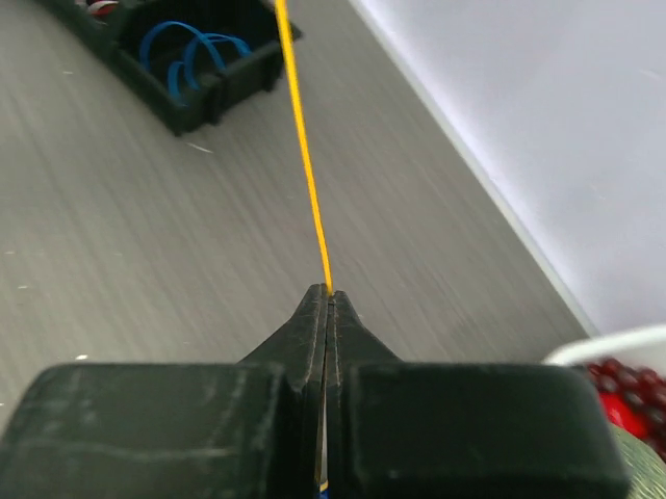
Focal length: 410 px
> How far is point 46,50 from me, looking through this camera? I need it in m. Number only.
0.436
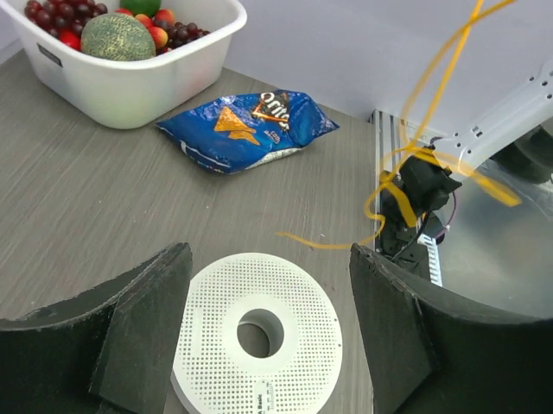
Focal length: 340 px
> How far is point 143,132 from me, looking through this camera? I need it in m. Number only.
0.577
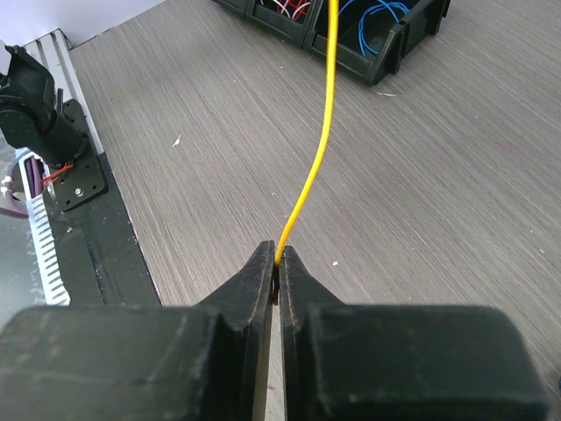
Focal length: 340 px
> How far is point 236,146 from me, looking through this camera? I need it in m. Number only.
0.460
